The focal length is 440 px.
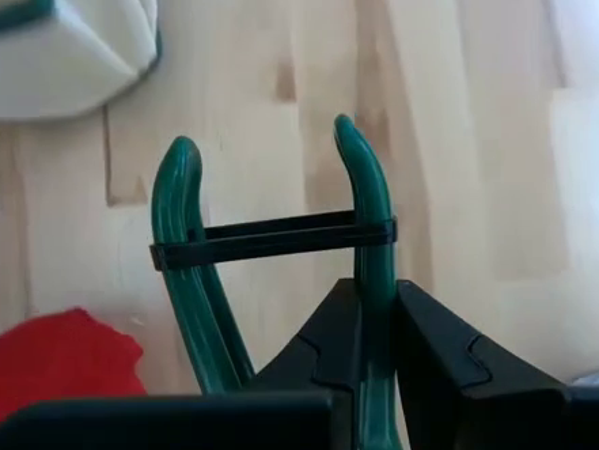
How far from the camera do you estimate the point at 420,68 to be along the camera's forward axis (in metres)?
0.218

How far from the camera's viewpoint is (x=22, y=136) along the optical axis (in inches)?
7.94

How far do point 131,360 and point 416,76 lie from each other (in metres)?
0.180

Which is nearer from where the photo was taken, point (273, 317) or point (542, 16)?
point (273, 317)

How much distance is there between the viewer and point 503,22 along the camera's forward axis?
223mm

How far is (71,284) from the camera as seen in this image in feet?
0.643

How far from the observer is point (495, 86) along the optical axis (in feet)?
0.719

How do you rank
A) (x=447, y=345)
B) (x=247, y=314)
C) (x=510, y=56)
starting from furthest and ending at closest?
1. (x=510, y=56)
2. (x=247, y=314)
3. (x=447, y=345)

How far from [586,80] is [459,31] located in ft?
0.244

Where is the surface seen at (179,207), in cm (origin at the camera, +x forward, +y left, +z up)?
(10.2, 2.6, 0.4)

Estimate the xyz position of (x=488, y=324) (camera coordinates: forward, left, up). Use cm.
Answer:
(20.5, -9.1, -4.8)

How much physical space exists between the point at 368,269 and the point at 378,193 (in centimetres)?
1.7

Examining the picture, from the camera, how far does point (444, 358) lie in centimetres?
6.7

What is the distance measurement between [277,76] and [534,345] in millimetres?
180

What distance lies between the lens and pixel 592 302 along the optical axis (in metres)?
0.209

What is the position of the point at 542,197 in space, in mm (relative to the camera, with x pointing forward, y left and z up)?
(214, -124, 14)

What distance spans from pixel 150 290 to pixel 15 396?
0.061 metres

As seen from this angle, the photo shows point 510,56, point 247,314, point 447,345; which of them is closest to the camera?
point 447,345

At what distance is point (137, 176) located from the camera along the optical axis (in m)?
0.203

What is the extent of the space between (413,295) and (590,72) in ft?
0.685

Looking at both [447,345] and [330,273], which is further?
[330,273]

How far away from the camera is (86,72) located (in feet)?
0.530

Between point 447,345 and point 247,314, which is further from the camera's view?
point 247,314
